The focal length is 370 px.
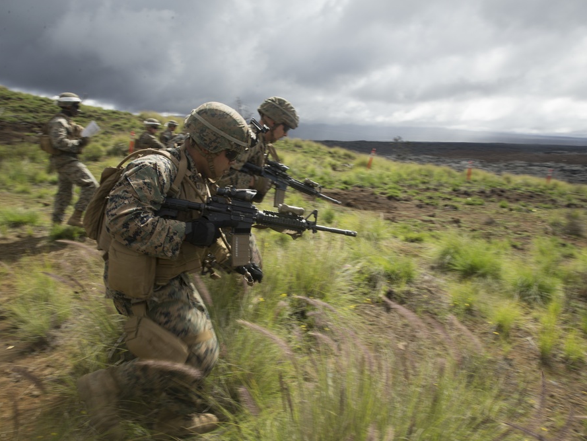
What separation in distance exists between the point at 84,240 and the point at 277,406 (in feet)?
14.5

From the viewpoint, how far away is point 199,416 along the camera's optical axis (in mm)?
2315

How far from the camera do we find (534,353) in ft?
11.9

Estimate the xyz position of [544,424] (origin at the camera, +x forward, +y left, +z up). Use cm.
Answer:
(274, -185, -151)

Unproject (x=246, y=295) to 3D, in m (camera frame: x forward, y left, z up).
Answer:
(3.34, 0.42, -0.67)

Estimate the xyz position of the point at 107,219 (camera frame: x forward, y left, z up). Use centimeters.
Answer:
(217, 108, 0)

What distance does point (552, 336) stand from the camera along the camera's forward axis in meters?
3.64

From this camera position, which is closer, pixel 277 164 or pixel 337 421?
pixel 337 421

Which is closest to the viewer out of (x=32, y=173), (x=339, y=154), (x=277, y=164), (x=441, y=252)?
(x=277, y=164)

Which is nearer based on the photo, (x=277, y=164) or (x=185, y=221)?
(x=185, y=221)

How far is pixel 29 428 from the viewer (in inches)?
84.7

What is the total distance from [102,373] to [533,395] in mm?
3217

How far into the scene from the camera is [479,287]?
15.7 ft

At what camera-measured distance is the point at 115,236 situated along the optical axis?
2.19 m

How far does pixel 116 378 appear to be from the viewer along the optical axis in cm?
223

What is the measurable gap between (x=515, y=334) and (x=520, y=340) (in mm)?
103

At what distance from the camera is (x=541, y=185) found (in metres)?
17.2

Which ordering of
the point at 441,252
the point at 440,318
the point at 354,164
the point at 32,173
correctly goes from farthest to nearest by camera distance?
1. the point at 354,164
2. the point at 32,173
3. the point at 441,252
4. the point at 440,318

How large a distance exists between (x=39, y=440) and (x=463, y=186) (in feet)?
51.6

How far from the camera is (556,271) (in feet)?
17.7

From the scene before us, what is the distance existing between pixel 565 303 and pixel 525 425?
307 cm

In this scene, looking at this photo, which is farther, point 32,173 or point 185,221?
point 32,173

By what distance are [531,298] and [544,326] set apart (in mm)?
862
